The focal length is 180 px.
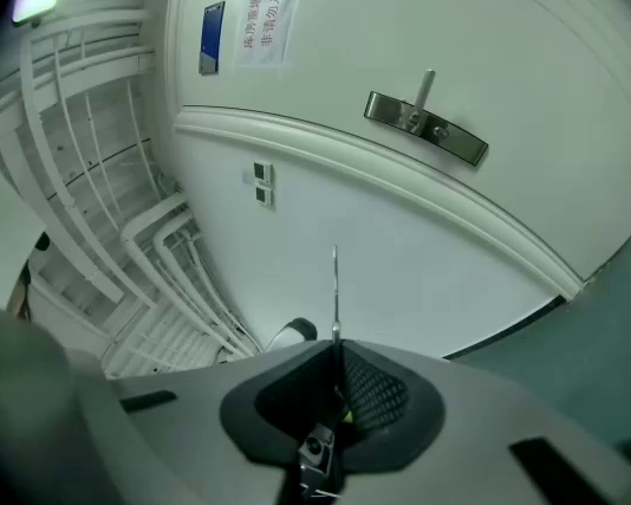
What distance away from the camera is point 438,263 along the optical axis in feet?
1.934

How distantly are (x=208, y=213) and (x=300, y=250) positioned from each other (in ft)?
2.387

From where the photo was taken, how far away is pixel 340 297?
1023 mm

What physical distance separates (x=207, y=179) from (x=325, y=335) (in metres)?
1.492

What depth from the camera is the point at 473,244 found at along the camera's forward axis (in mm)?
477

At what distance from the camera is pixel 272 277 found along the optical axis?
1.250 metres

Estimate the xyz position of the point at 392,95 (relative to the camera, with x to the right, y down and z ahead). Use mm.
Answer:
(188, -411, 344)

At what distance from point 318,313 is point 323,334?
36.6 centimetres

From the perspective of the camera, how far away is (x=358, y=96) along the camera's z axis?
38.4cm

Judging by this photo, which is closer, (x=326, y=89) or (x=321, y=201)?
(x=326, y=89)

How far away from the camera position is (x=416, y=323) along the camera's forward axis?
0.877 m

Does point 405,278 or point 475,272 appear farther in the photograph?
point 405,278

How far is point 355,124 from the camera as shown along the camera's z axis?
0.441 meters

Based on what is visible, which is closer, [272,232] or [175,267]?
[272,232]

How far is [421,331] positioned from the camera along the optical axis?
904 millimetres

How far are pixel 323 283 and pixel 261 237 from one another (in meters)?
0.437

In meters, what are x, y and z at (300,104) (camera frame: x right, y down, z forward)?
(-0.057, -0.458, 0.464)

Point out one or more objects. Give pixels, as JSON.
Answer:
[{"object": "key", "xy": [334, 289]}]
